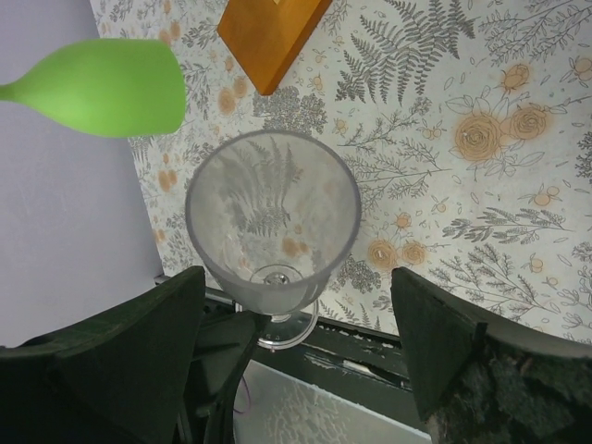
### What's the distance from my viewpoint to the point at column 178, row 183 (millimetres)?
716 mm

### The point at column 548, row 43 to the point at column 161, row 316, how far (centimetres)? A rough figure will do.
34 cm

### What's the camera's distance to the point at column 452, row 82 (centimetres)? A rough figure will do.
33 cm

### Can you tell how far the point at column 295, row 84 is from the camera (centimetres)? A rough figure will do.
45 cm

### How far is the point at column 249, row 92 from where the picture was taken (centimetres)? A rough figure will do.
51 cm

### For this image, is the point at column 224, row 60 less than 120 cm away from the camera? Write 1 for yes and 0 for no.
1

